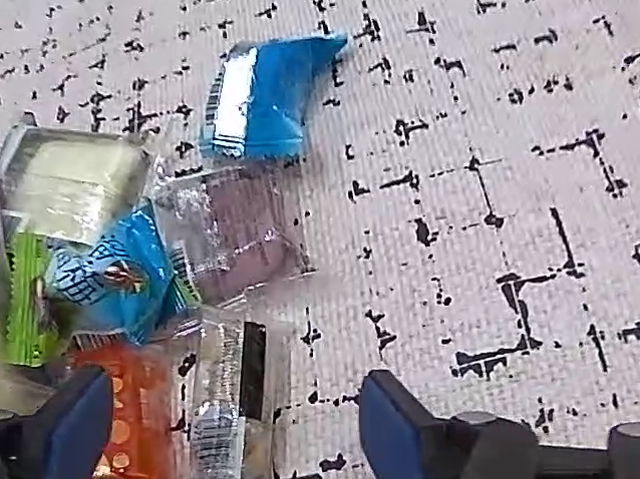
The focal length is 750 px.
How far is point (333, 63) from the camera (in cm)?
27.6
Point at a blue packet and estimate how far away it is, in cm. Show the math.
Location: (262, 82)
Opposite edges: (218, 72), (304, 107)
Span in pixels = √((304 − 218)² + (107 − 72)²) = 93 px
True span ≈ 3.1 cm
Depth = focal length × true span ÷ span in pixels = 750 × 3.1 ÷ 93 = 25.0 cm
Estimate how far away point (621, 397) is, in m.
0.17
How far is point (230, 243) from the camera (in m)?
0.22
